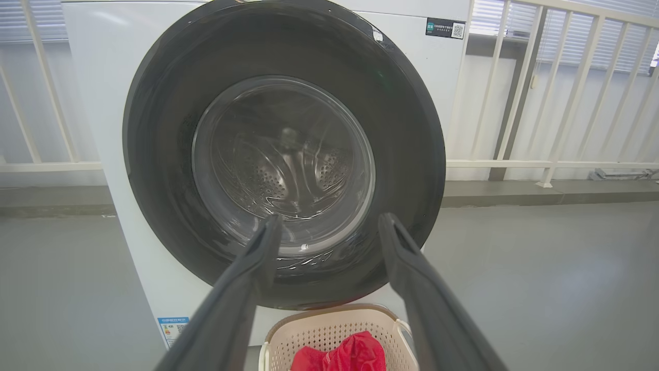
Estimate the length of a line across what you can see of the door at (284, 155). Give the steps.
Actual span ≈ 44.6 cm
Edges: (124, 155), (445, 155)
Apparent span = 445 - 124 = 321 px
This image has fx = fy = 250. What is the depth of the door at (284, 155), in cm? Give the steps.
Depth = focal length * actual span / apparent span = 250 * 44.6 / 321 = 34.7 cm
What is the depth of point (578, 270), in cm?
83.8
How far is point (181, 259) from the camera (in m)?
0.426
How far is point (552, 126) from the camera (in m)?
1.418
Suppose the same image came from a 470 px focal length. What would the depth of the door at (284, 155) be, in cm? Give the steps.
Depth = focal length * actual span / apparent span = 470 * 44.6 / 321 = 65.3 cm
